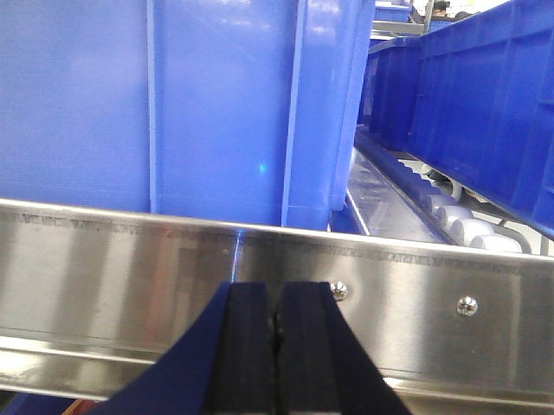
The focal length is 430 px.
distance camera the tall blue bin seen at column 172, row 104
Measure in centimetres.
20.4 centimetres
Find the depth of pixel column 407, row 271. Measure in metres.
0.202 metres
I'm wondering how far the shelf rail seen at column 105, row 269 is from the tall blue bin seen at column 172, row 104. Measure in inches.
3.6 inches
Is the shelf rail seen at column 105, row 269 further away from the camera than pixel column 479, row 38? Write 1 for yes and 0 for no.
0
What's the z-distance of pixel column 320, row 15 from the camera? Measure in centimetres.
18.9 centimetres
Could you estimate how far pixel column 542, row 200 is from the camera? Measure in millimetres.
277 millimetres
